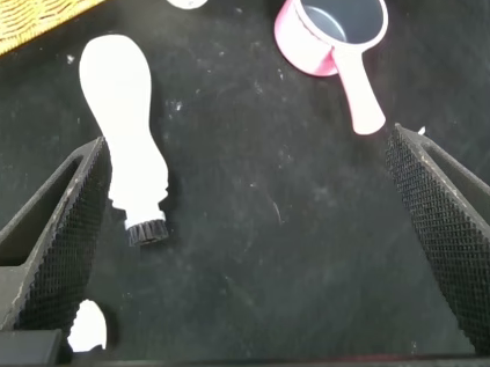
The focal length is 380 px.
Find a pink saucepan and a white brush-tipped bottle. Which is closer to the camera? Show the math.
Pink saucepan: pixel (333, 17), depth ~ 35.3 cm
White brush-tipped bottle: pixel (114, 66), depth ~ 26.2 cm
Depths: 26.2 < 35.3
Closer to the camera: white brush-tipped bottle
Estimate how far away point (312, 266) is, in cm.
28.3
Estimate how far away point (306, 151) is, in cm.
31.6
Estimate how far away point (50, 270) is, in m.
0.08
